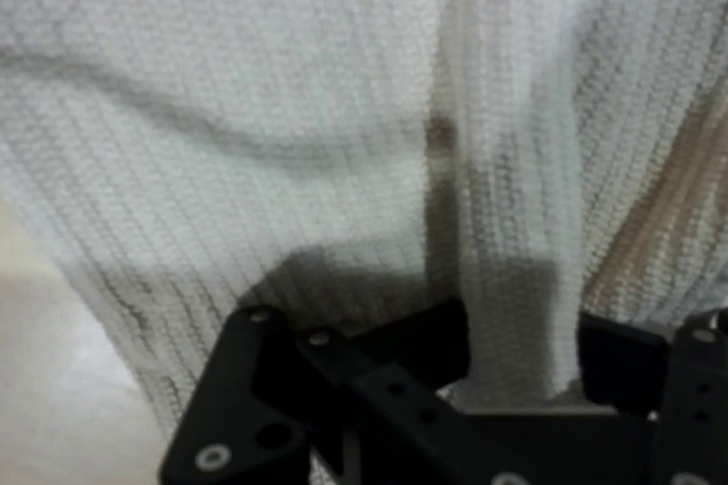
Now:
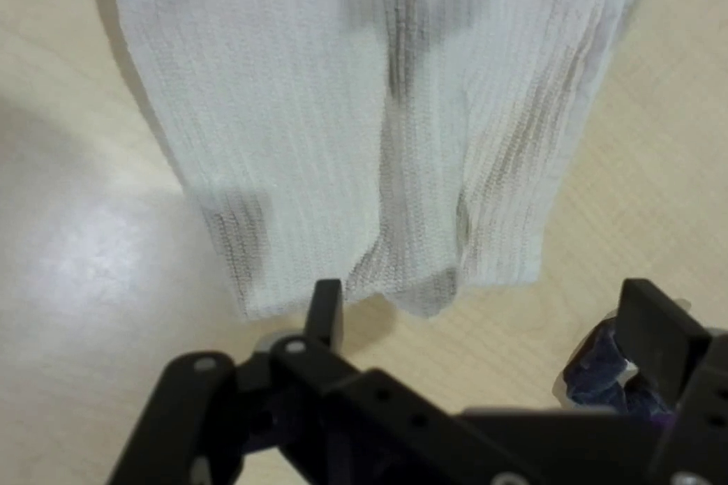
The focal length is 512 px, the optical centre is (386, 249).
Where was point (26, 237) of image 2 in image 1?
out of view
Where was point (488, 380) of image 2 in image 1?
out of view
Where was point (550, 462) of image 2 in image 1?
on the gripper
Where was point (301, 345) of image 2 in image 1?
on the gripper
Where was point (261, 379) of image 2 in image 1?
on the gripper
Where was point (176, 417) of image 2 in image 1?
on the gripper
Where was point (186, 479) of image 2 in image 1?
on the gripper
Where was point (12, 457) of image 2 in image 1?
out of view
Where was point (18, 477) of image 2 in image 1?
out of view
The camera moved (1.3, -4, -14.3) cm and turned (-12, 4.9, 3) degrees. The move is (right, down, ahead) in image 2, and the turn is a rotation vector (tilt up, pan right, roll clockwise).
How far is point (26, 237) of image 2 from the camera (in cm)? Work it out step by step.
In image 1: out of view, so can't triangulate
Estimated depth ≈ 23.7 cm
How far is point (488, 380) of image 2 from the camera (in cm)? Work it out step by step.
In image 1: out of view, so can't triangulate
Estimated depth ≈ 34.4 cm
